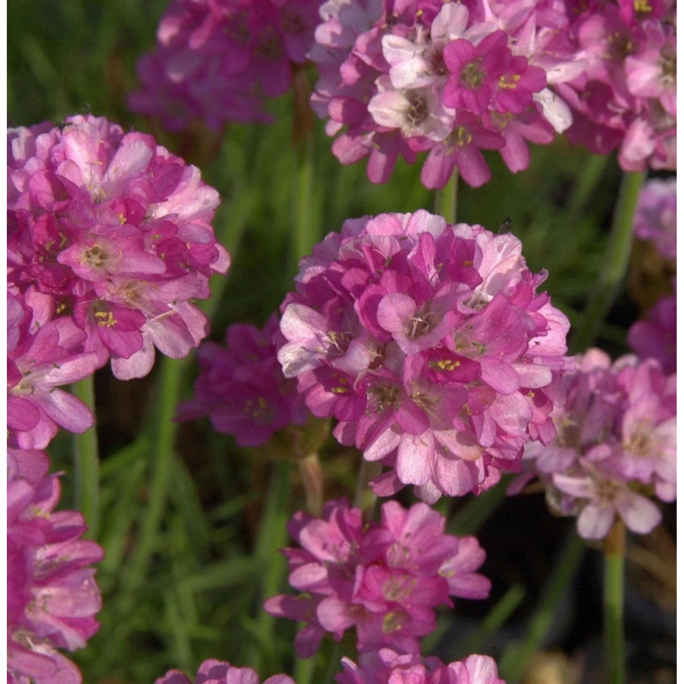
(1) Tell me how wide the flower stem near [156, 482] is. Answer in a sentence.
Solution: The flower stem near [156, 482] is roughly 2 millimetres across.
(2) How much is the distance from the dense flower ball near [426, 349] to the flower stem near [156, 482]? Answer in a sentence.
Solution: The distance separating the dense flower ball near [426, 349] and the flower stem near [156, 482] is roughly 60 millimetres.
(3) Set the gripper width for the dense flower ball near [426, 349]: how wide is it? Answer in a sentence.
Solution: The real-world width of the dense flower ball near [426, 349] is close to 23 millimetres.
